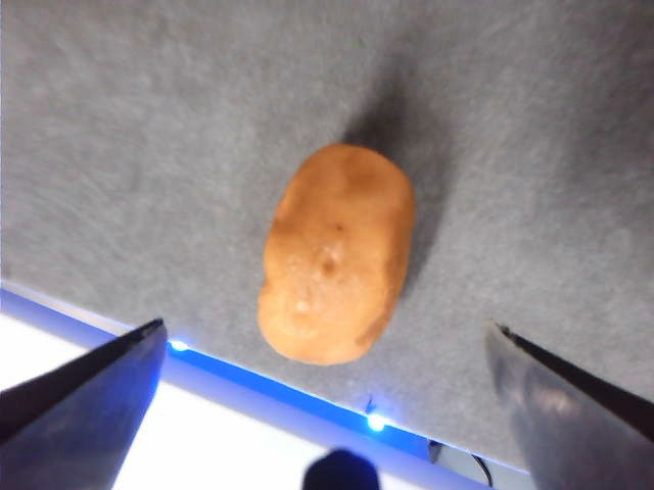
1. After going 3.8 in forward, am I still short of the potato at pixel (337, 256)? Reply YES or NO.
NO
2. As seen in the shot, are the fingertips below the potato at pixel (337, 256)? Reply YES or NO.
YES
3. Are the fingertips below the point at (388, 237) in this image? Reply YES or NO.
YES
